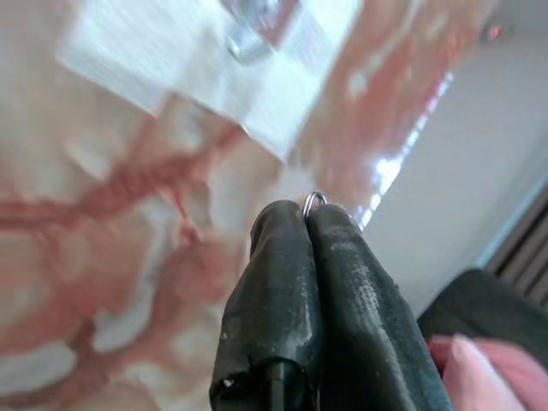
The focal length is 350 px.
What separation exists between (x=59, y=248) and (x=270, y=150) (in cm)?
9.4

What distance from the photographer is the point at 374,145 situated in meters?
0.220

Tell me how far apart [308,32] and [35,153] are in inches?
4.36

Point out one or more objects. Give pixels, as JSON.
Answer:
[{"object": "thin metal key ring", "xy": [315, 199]}]

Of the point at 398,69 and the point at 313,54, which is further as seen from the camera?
the point at 398,69

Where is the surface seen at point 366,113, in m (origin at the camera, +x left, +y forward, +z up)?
(-0.055, 0.201, 0.051)

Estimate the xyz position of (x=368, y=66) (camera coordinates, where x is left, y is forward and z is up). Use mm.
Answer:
(-52, 185, 72)

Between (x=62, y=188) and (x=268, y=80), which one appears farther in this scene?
(x=268, y=80)

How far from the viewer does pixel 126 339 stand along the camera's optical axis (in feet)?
0.509

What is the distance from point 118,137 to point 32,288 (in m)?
0.059

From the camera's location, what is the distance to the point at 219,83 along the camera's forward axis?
129 mm

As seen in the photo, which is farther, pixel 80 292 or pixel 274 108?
pixel 274 108

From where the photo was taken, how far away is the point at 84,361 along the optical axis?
14.5cm

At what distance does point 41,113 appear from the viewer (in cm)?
9.6

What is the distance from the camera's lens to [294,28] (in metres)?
0.139

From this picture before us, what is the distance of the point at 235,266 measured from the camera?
0.184m

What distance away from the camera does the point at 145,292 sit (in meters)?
0.151

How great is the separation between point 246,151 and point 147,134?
0.154 feet
